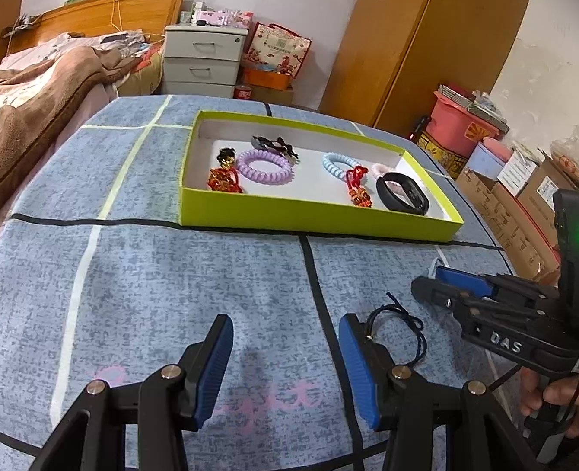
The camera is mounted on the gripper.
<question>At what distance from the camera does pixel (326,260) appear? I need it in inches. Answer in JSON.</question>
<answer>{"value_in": 8}</answer>
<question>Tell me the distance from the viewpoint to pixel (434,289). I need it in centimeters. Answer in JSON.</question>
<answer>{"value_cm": 17}</answer>
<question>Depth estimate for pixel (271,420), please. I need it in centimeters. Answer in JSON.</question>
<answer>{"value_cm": 11}</answer>
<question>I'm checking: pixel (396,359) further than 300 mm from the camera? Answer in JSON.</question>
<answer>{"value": false}</answer>
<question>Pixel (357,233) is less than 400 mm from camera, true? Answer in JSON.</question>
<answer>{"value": true}</answer>
